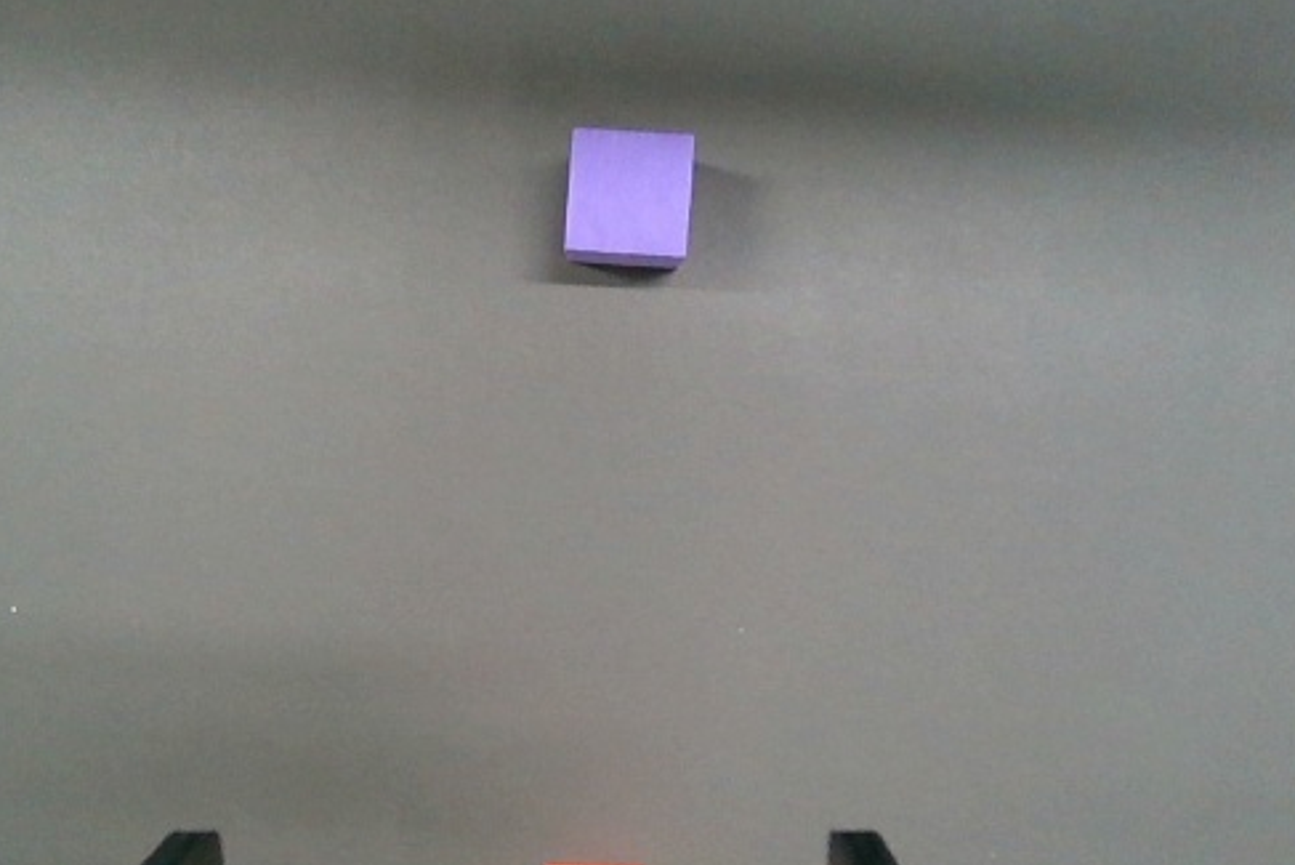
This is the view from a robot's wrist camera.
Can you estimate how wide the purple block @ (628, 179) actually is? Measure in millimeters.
61mm
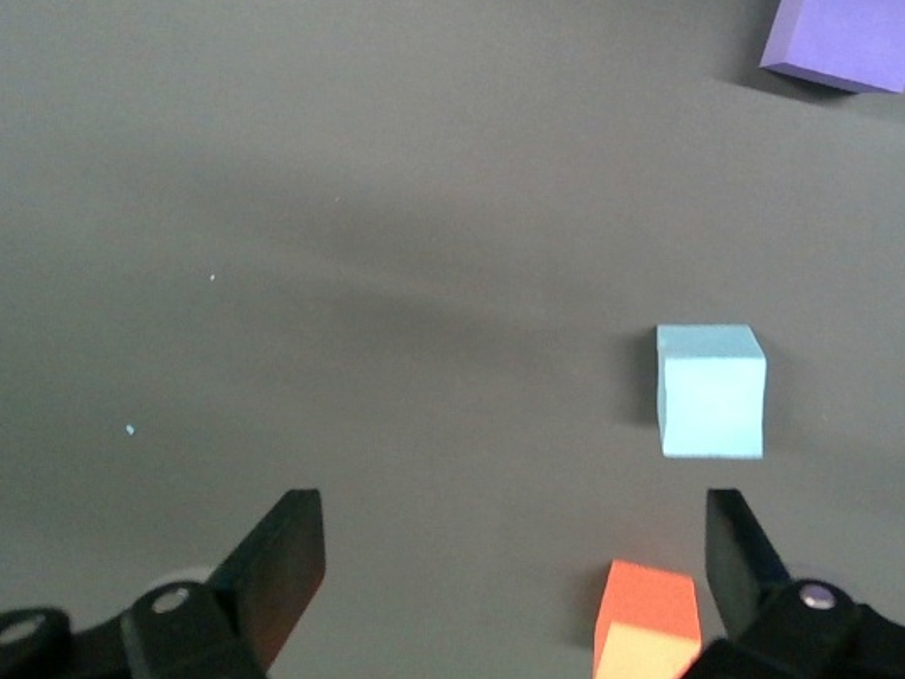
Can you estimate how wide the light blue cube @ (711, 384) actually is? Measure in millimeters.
59mm
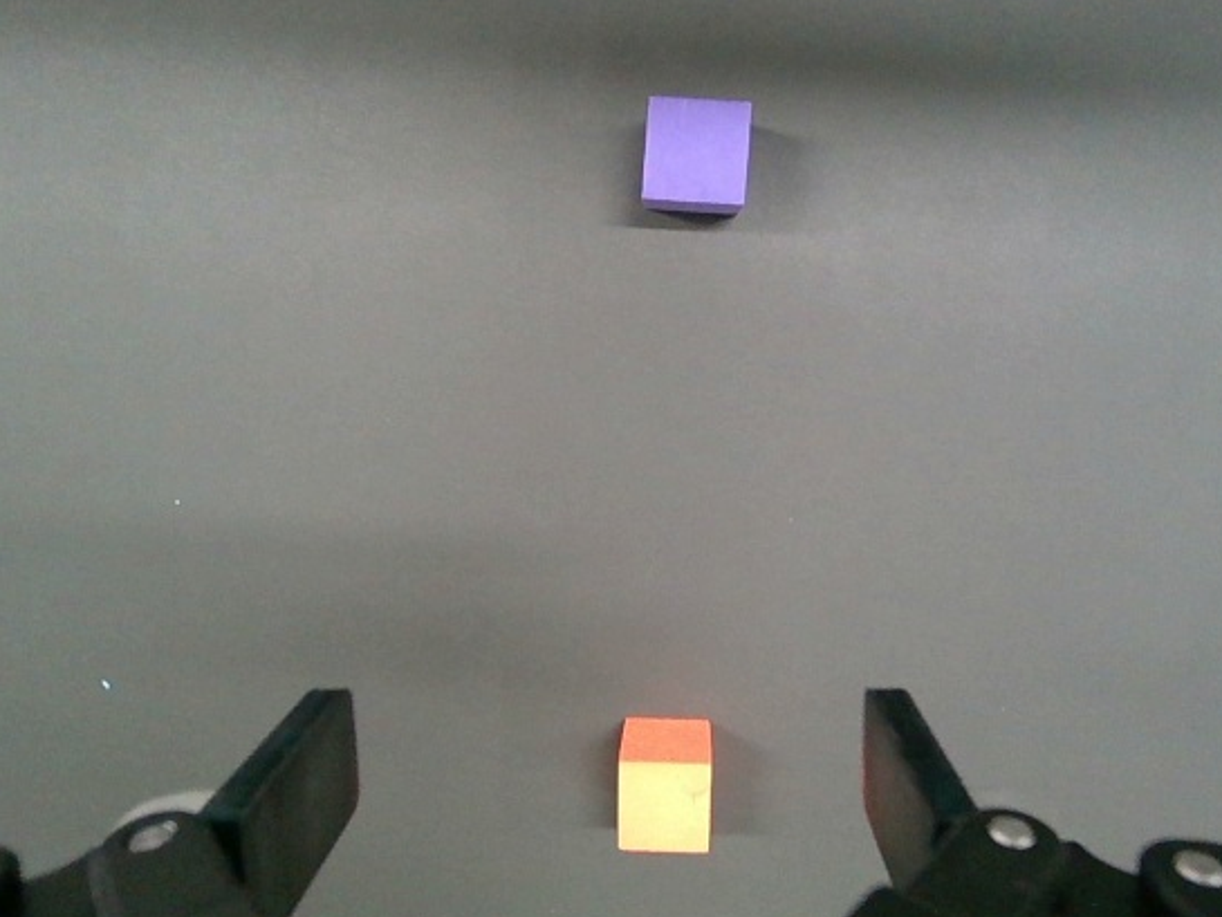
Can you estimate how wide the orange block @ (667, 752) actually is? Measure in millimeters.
58mm
